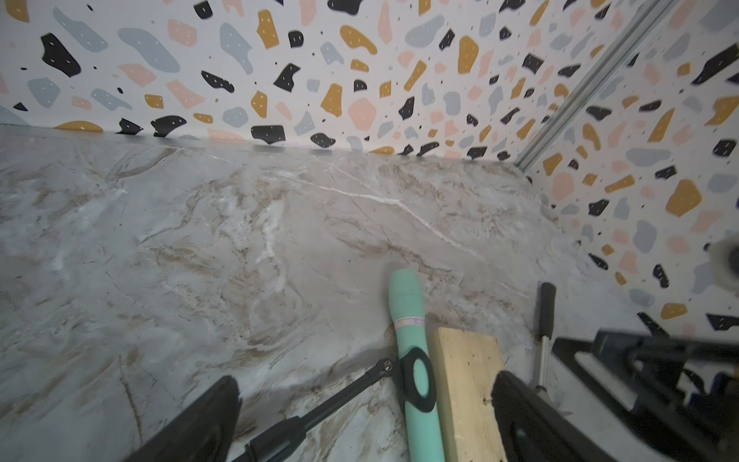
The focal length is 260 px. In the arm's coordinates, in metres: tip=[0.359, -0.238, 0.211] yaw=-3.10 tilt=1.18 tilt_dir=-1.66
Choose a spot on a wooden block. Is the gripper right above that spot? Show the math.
Wooden block: pixel (465, 353)
Where the gripper would land: (308, 432)
Gap right in the image: about 0.169 m
Gap up in the image: about 0.072 m
Image right, in the arm's axes = (cos(yaw), sin(yaw)) = (cos(-3.10), sin(-3.10)) = (-0.999, -0.042)
Image up, in the arm's axes = (-sin(yaw), cos(yaw)) = (0.042, -0.999)
Move = gap right * image right + gap up * image up = 0.169 * (-0.999, -0.042) + 0.072 * (0.042, -0.999) = (-0.166, -0.079) m
Goal = tip + move = (0.359, -0.238) + (-0.166, -0.079) = (0.193, -0.317) m
Distance to move = sqrt((-0.166)^2 + (-0.079)^2) = 0.184 m
Lined up (within 0.02 m)? 0.184 >= 0.02, so no
